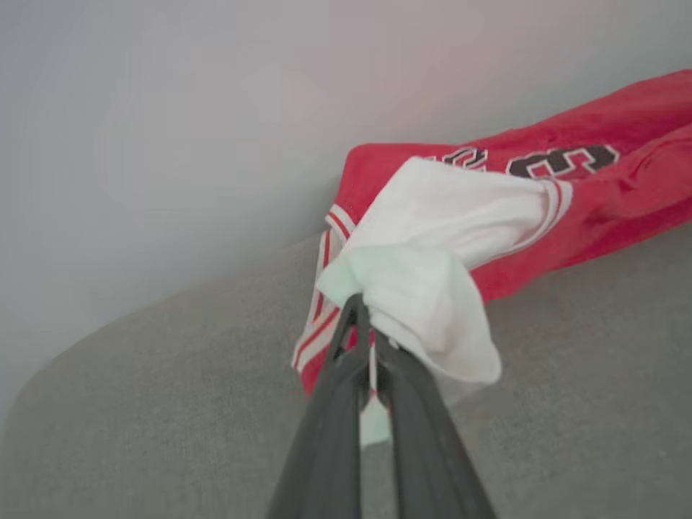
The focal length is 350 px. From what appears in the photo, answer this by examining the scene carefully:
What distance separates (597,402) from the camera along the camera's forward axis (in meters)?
0.193

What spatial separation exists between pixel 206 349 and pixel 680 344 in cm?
31.6

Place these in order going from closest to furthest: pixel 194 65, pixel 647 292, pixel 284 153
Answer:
1. pixel 647 292
2. pixel 194 65
3. pixel 284 153

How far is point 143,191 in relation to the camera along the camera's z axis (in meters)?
0.366

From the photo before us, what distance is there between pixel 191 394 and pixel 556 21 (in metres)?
0.427

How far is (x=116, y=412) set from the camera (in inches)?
11.01

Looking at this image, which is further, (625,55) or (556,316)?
(625,55)

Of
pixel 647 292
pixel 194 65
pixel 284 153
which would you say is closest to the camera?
pixel 647 292

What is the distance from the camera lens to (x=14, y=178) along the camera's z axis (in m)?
0.325

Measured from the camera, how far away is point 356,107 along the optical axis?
0.329 meters

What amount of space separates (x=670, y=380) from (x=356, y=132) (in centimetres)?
31.2

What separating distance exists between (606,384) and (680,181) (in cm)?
12.6

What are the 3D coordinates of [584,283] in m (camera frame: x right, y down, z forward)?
(0.159, 0.016, 0.227)

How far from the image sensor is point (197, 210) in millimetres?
401

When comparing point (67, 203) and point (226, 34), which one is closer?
point (226, 34)

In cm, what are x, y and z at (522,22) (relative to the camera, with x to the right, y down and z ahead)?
(15.1, -20.4, 28.6)

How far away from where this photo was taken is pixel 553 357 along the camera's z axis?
0.688 ft

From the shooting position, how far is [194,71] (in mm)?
275

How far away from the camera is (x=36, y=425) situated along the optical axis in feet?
0.998

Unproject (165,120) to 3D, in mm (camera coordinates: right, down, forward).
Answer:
(-151, -118, 306)

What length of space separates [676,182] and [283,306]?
10.56 inches

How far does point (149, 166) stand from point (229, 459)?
26.4 cm
